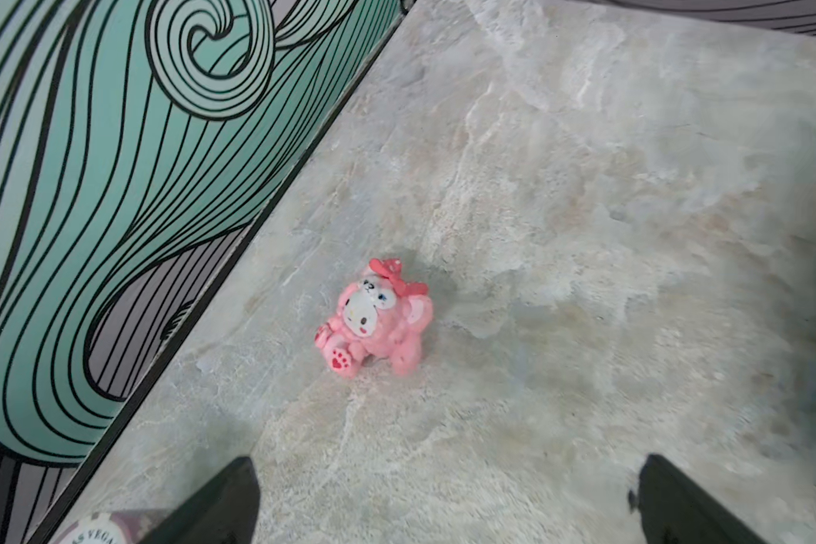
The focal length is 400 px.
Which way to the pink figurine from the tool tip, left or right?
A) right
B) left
B
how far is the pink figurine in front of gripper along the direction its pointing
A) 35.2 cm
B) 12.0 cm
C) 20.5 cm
B
